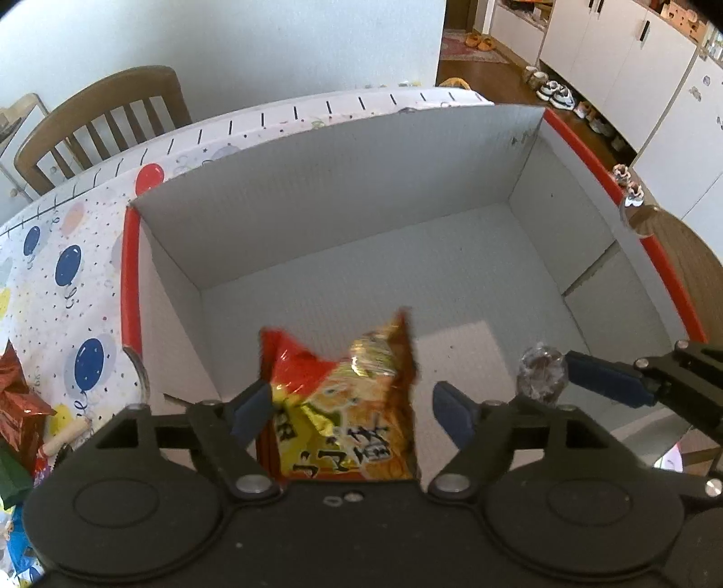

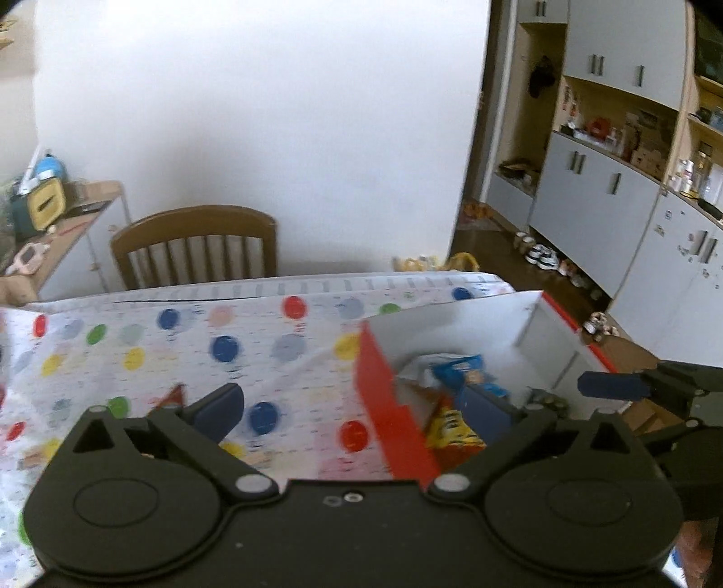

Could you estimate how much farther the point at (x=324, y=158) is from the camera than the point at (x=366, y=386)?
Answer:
0.67 m more distance.
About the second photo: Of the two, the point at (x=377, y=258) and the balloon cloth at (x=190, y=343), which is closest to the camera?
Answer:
The balloon cloth at (x=190, y=343), it seems.
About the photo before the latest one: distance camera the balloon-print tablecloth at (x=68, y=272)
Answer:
It's about 0.25 m away.
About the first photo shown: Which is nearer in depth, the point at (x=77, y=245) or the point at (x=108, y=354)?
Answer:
The point at (x=108, y=354) is nearer the lens.
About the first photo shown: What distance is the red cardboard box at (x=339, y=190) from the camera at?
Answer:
Its depth is about 0.20 m.
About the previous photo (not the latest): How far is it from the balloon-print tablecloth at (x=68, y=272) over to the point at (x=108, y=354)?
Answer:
Somewhere around 0.12 m.
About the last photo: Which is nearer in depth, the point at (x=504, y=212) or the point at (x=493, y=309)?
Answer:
The nearer one is the point at (x=493, y=309).
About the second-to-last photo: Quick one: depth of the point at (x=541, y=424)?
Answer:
0.08 m.
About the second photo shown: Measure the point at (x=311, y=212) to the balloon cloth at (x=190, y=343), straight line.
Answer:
~0.81 m
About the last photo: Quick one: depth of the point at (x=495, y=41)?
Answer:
It's roughly 1.96 m from the lens.
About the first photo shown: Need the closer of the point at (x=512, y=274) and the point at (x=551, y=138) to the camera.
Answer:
The point at (x=551, y=138) is closer.
